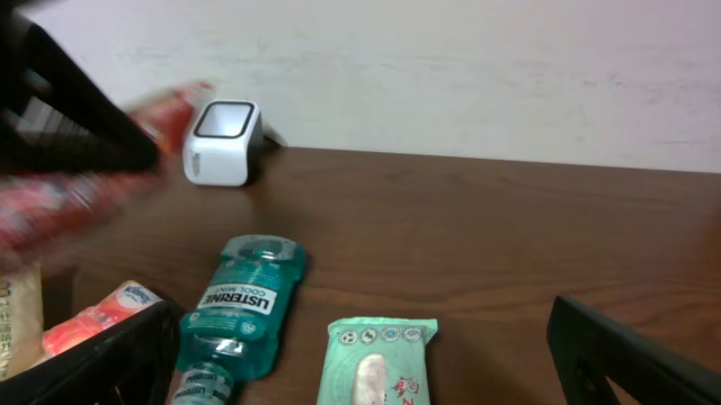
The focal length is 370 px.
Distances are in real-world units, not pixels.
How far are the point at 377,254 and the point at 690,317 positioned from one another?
0.279 metres

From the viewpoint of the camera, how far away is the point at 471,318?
309mm

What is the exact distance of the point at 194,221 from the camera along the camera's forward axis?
428 mm

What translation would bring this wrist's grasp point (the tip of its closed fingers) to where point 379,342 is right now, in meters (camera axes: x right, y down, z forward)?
(0.015, 0.062, 0.154)

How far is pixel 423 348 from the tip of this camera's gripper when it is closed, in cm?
16.5

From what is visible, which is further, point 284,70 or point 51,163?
point 284,70

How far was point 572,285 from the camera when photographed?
1.134ft

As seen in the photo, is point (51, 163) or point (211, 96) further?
point (211, 96)

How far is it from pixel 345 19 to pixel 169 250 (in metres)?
0.383

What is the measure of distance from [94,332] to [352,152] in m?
0.430

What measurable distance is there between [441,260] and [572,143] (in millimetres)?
354

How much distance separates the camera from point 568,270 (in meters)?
0.365

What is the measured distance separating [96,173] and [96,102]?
35 mm

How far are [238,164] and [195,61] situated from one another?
0.217m

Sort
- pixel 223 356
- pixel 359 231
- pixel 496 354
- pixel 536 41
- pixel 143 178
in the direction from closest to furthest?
1. pixel 143 178
2. pixel 223 356
3. pixel 496 354
4. pixel 359 231
5. pixel 536 41

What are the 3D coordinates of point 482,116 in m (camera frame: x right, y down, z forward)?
(0.194, -0.131, 0.564)

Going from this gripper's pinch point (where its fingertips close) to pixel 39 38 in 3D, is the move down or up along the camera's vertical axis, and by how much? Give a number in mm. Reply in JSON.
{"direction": "up", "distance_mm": 105}

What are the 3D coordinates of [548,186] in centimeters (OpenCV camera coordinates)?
(27.3, -2.1, 52.1)

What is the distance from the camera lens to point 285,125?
60.6cm

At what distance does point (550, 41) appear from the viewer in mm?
503

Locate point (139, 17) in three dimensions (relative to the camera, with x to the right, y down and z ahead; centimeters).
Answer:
(-32.9, -27.7, 54.6)

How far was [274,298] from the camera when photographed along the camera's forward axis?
0.284 metres

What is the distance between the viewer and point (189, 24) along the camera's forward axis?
54.2cm

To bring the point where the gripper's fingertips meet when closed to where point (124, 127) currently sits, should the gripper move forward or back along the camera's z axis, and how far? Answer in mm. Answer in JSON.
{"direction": "forward", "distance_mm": 92}

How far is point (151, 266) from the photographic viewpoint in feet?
1.175

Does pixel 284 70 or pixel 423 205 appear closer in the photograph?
pixel 423 205

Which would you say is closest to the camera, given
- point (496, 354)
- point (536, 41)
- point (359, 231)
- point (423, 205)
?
point (496, 354)
